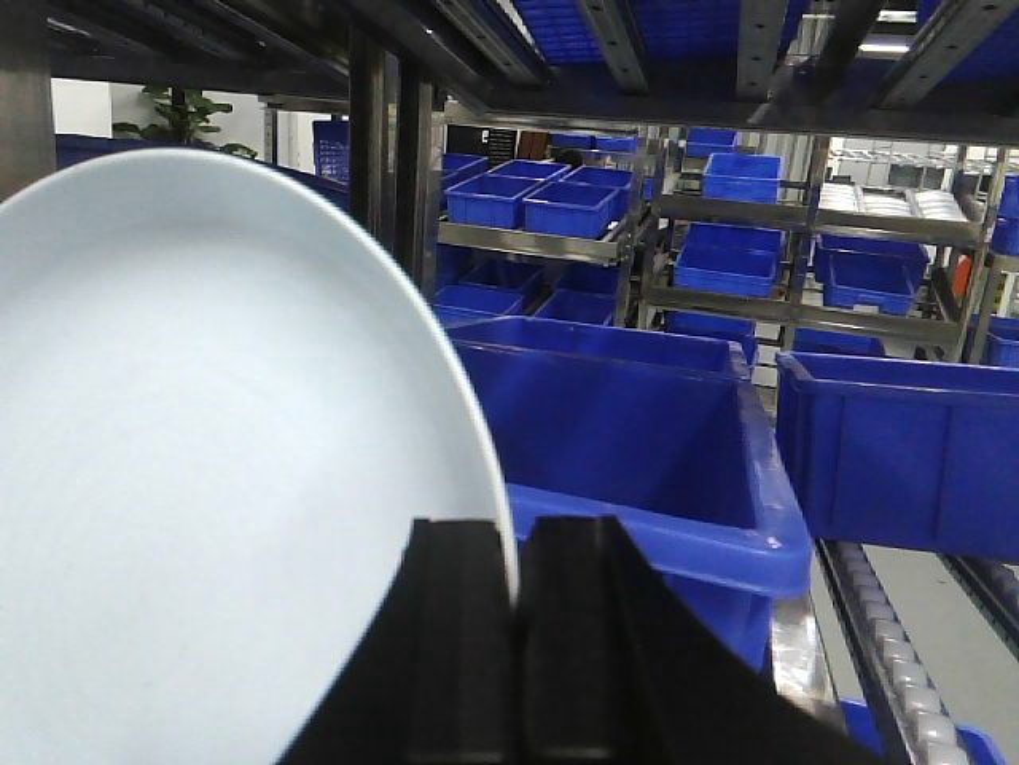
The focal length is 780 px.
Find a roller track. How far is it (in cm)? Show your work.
Location: (908, 654)
Endpoints: (855, 670), (911, 646)
Size in pixels = sqrt((911 - 855)^2 + (670 - 646)^2) = 61 px
Actual size ≈ 4.5 cm
Distance from the camera = focal length * actual size / size in pixels = 780 * 4.5 / 61 = 57.5 cm
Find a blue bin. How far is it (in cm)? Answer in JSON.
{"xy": [621, 432], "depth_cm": 72.1}
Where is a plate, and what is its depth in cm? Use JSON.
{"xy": [209, 480], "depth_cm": 17.5}
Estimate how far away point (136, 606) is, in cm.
18.0
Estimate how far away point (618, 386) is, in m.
0.72
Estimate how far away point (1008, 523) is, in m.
0.78
